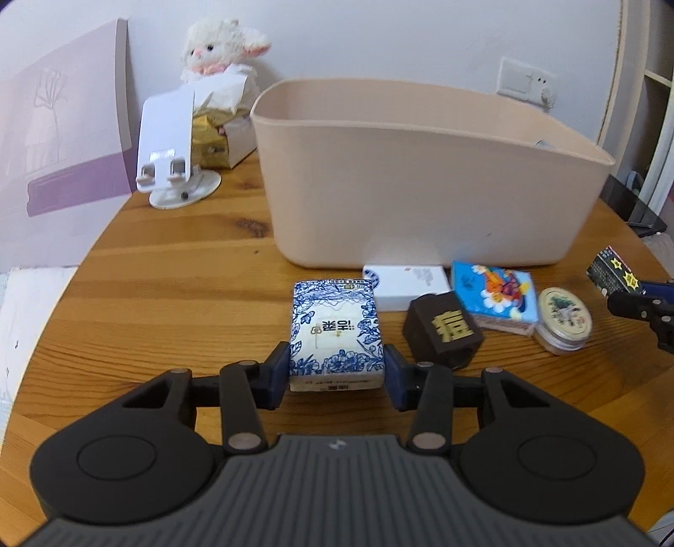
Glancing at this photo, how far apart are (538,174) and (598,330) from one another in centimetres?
14.9

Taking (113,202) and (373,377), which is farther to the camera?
(113,202)

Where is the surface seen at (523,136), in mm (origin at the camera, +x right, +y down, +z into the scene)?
(225, -168, 305)

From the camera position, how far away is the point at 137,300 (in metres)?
0.219

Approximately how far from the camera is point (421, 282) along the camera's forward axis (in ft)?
0.708

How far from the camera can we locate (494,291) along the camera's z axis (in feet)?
0.657

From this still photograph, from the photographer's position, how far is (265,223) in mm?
296

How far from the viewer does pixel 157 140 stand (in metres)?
0.281

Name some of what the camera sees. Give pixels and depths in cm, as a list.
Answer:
- dark cube [442,333]: 16.5 cm
- wooden table [169,286]: 23.1 cm
- cartoon tissue pack [497,295]: 19.8 cm
- beige tub [421,185]: 17.8 cm
- round tin [565,316]: 18.3 cm

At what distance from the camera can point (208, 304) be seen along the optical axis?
220 mm

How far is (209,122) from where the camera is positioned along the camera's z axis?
1.170 ft

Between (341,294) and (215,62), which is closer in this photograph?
(341,294)

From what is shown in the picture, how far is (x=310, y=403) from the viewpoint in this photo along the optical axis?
0.546 feet

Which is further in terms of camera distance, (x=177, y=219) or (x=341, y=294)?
(x=177, y=219)

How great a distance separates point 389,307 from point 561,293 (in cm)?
14.0

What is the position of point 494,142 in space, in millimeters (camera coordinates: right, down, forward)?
(90, -76, 152)

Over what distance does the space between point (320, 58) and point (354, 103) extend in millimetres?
297

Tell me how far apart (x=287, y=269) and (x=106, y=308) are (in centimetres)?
16.2
